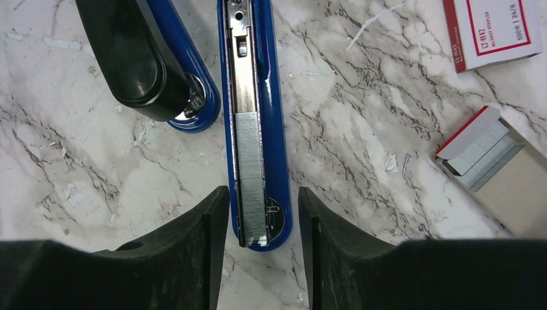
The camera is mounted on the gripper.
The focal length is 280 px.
camera depth of point 427,213	16.6 centimeters
camera depth of point 82,137	18.4 centimeters
depth at point 368,79	16.5 centimeters
Euclidean distance point 315,84 to point 266,101	3.3 centimeters
